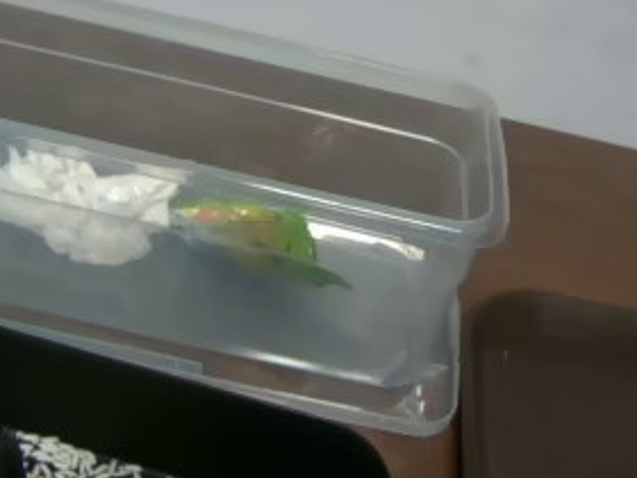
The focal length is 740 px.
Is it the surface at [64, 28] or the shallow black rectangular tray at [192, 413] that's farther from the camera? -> Farther: the surface at [64, 28]
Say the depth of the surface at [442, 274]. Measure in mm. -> The surface at [442, 274] sits about 287 mm away.
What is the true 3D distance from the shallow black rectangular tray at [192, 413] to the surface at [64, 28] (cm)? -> Estimated: 22.5 cm.
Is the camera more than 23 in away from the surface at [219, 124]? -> No.
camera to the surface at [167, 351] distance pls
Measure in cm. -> Depth: 32.7 cm.
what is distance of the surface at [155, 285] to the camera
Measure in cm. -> That's 32.1 cm.
